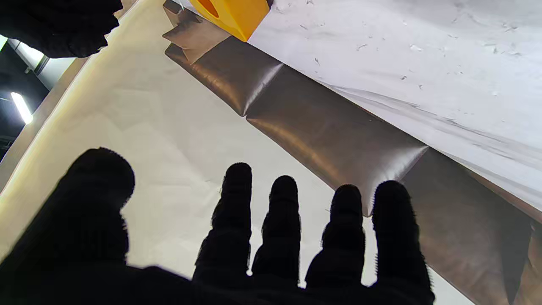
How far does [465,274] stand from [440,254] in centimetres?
5.0

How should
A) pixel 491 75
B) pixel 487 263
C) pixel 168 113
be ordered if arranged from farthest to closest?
pixel 168 113 > pixel 487 263 > pixel 491 75

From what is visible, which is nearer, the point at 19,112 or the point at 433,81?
the point at 433,81

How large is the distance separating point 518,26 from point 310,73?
1.326 ft

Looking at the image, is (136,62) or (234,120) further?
(136,62)

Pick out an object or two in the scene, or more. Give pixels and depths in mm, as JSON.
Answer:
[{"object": "box", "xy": [234, 15], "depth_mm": 302}]

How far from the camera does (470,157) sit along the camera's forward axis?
0.39 metres

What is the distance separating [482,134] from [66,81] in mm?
1232

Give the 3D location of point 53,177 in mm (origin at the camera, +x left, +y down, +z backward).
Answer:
(726, 72, -772)

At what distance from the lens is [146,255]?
615 millimetres

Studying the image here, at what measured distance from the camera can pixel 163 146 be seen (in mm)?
674

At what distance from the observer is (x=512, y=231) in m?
0.41

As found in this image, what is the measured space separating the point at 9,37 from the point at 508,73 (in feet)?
1.51

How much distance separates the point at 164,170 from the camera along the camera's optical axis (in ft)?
2.15

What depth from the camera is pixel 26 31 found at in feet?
0.70

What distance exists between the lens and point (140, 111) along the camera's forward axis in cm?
73.0

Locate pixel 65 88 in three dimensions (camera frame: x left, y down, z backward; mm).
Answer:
(767, -257, -864)

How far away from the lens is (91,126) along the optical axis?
776 millimetres
